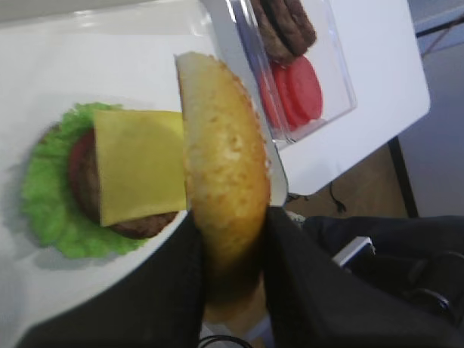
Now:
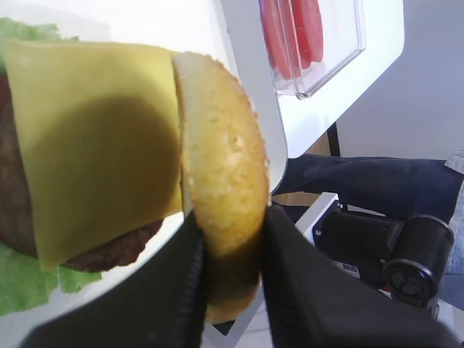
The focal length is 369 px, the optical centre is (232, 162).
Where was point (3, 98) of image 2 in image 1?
[91, 138]
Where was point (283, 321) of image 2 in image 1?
on the gripper
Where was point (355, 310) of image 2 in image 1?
on the gripper
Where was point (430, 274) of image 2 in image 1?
[449, 304]
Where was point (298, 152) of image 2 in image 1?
[309, 190]
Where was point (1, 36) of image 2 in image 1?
[93, 110]
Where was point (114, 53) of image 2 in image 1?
[148, 115]
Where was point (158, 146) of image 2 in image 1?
[173, 167]
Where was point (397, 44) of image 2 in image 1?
[420, 103]
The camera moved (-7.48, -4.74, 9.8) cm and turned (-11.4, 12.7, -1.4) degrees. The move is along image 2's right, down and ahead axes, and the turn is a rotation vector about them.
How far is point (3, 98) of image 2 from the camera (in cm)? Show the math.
In image 1: (91, 138)
Lens distortion: small
Corrected for the turn = (91, 138) rotated by (11.4, -12.7, 1.4) degrees = (-20, 49)
Disparity in y = 49 - 98 = -49 px
Pixels from centre = 49 - 162 = -113 px
Depth = (focal length * move down - pixels from centre * move ahead) / disparity = (369 * (-4.74) - (-113) * 9.8) / (-49) = (-1749.06 - (-1107.4)) / (-49) = -641.66 / (-49) = 13.1 cm
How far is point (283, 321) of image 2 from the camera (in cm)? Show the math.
In image 1: it moves with the camera, so can't triangulate
Depth by eye: about 8.3 cm
